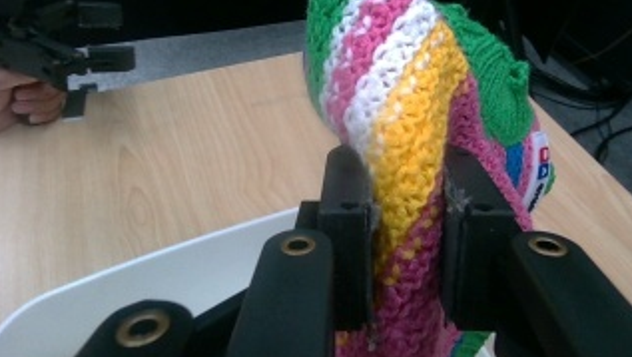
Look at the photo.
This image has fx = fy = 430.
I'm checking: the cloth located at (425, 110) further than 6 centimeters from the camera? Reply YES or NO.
YES
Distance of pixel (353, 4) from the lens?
I'd estimate 8.3 centimeters.
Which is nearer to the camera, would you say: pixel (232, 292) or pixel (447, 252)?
Pixel (447, 252) is closer.
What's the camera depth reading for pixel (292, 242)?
It's about 7.1 centimeters away.
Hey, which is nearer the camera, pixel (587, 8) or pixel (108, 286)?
Pixel (108, 286), I think.
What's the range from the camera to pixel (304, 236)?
7.2 centimeters.
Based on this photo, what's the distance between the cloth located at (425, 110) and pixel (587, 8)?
About 170.6 centimeters, straight-line.
